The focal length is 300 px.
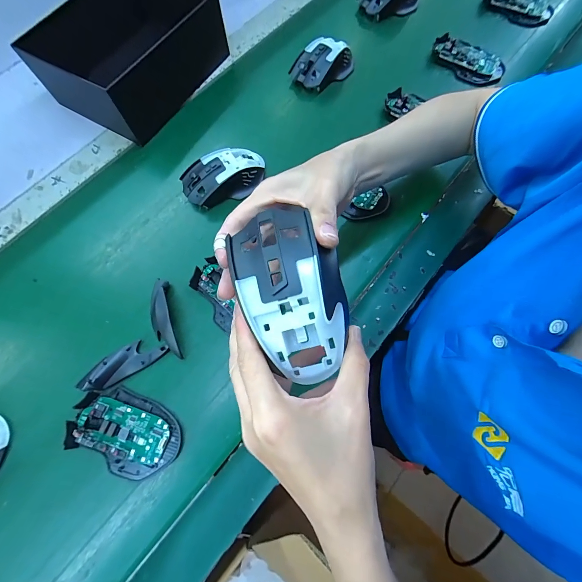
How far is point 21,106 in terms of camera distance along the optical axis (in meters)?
0.49

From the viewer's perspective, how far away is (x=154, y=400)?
32.4cm

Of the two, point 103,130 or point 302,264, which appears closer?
point 302,264

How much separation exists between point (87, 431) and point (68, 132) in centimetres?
44.6

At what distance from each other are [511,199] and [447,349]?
17.2cm

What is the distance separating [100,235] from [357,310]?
1.200 ft

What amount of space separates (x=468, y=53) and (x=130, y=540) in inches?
30.61

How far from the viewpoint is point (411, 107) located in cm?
43.6

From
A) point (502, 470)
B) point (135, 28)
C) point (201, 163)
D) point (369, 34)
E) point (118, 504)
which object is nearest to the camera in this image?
point (502, 470)

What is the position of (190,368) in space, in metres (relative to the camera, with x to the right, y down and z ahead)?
(-0.113, 0.087, 0.333)

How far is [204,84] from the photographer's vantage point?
48.5 cm

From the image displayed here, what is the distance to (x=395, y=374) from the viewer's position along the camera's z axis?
44.2 cm

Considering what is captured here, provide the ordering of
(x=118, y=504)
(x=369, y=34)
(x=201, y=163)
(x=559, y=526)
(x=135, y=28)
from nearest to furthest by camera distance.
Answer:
(x=559, y=526) → (x=118, y=504) → (x=201, y=163) → (x=135, y=28) → (x=369, y=34)

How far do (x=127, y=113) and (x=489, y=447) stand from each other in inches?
21.40

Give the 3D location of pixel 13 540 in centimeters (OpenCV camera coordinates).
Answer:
(-27.1, 24.4, 29.0)

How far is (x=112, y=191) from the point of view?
0.43 meters

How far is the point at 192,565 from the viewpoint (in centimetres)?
28.1

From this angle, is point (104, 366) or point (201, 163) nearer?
point (104, 366)

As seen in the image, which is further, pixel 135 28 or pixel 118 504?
pixel 135 28

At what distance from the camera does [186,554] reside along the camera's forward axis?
284 millimetres

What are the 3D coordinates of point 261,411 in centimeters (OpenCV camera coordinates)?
(-1.7, 6.7, 16.6)

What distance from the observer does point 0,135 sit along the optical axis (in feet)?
1.52

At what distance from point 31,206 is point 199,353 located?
33.0cm
